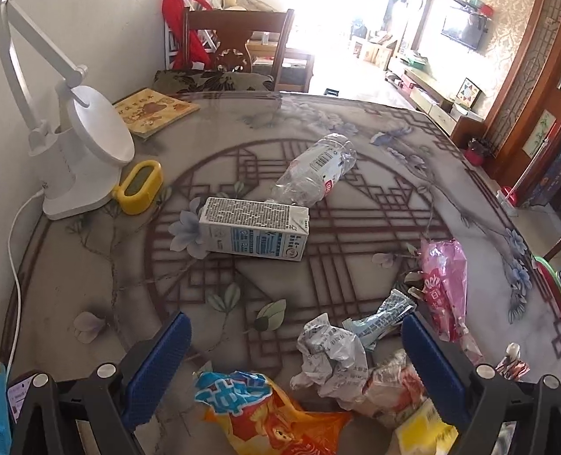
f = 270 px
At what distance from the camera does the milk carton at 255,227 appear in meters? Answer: 0.259 m
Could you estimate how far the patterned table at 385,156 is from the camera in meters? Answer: 0.474 m
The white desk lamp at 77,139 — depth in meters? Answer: 0.282 m
